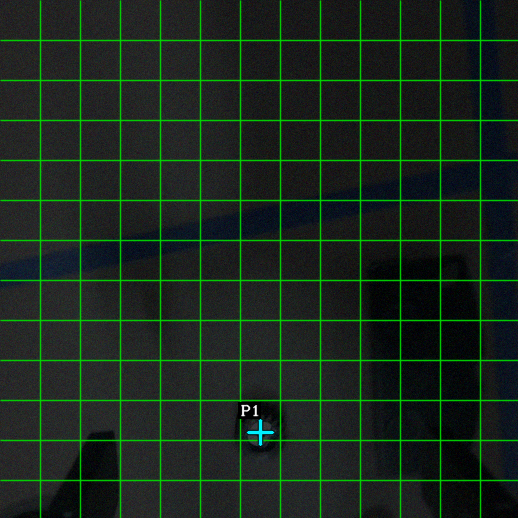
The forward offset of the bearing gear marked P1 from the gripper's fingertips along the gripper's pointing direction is 4.4 centimetres.
